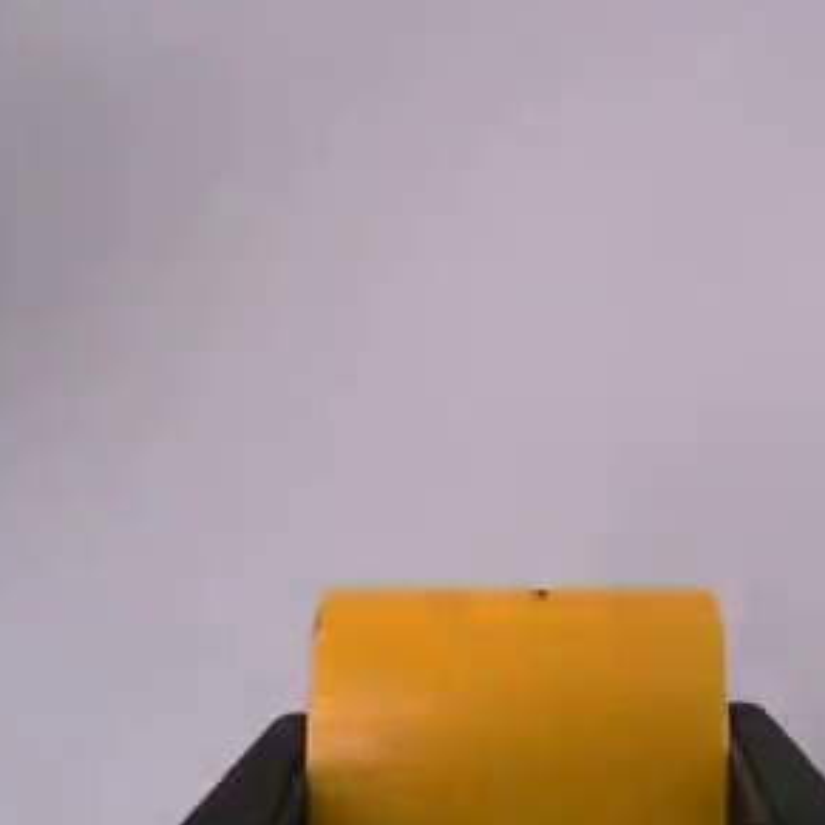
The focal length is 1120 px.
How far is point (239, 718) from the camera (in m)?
0.275
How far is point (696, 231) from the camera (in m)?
0.306
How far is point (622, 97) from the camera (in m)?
0.323
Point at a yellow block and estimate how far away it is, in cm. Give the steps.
Location: (520, 749)
Edges: (310, 761), (724, 761)
Apparent size = 724 - 310 = 414 px
Real size: about 3.1 cm
Distance from the camera = focal length * real size / apparent size = 1120 * 3.1 / 414 = 8.4 cm
